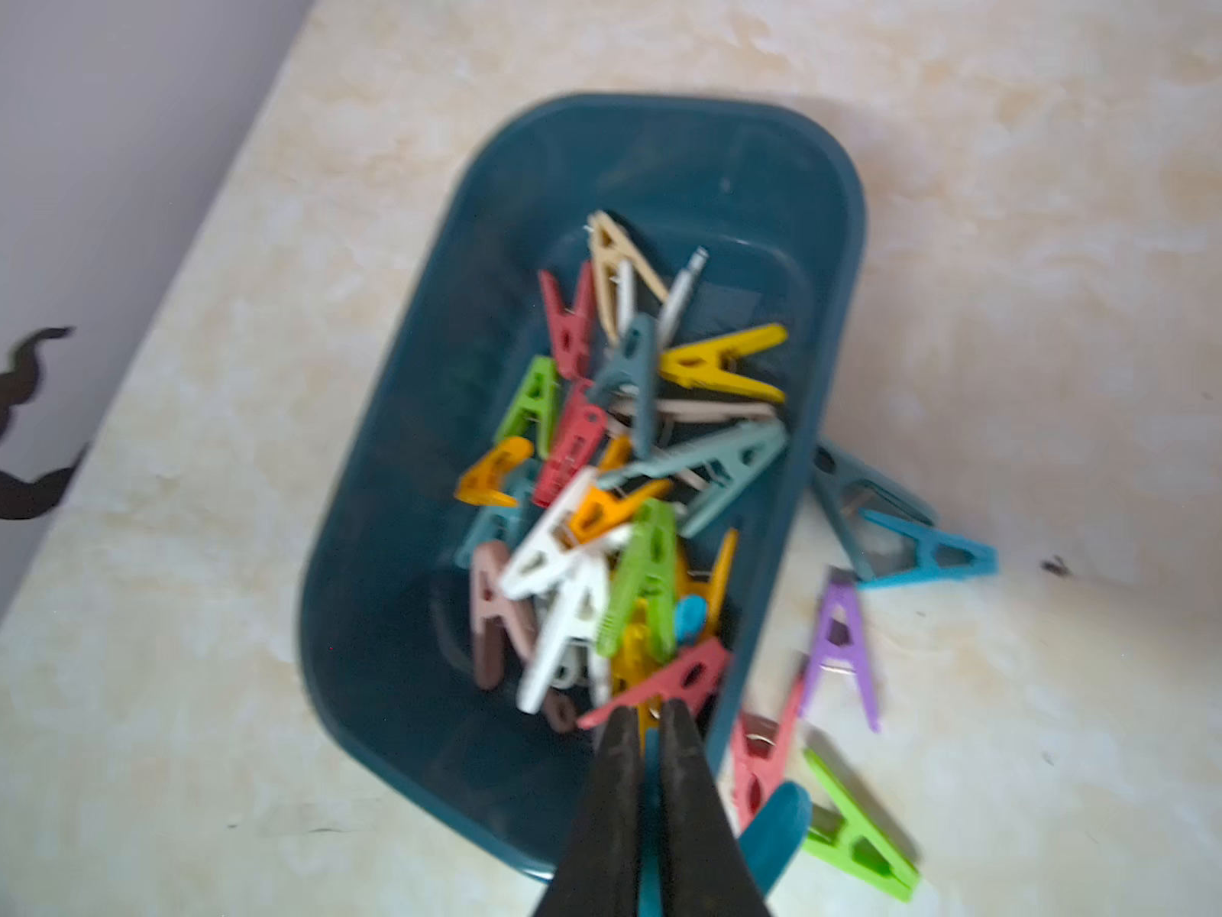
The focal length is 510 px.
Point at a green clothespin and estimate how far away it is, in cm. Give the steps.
Position in the image: (839, 848)
Opposite edges: (819, 858), (867, 816)
Apparent size = √((867 - 819)² + (858 - 816)²) = 64 px
Actual size ≈ 2.2 cm
Distance = focal length × actual size / apparent size = 510 × 2.2 / 64 = 17.5 cm
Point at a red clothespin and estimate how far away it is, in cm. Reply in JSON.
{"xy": [570, 326], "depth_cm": 24.5}
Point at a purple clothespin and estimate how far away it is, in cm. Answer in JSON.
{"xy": [839, 644], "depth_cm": 19.5}
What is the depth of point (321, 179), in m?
0.341
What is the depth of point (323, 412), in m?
0.296
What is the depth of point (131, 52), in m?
0.340
